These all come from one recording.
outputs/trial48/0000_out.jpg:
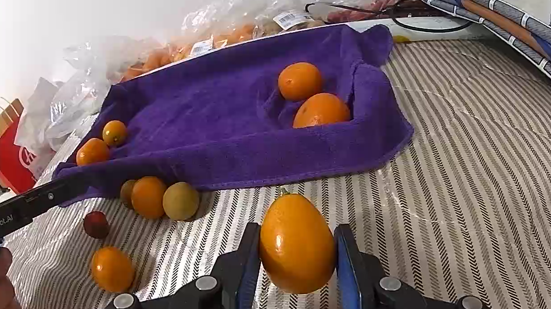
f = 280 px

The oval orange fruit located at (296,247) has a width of 2.9cm.
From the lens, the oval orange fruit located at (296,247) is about 9.8cm away.
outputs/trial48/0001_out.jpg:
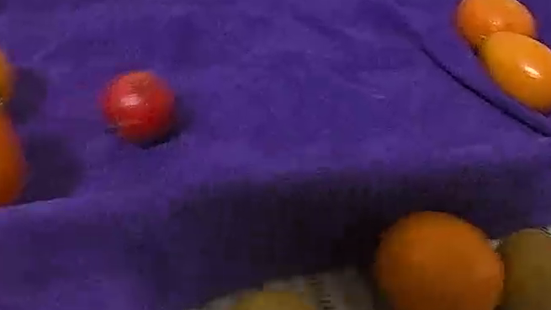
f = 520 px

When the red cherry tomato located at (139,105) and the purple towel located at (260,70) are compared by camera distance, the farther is the purple towel.
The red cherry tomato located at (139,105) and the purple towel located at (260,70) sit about 6.2cm from each other.
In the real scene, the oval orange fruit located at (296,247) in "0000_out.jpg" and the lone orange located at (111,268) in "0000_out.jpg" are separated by 13.1cm, point to point.
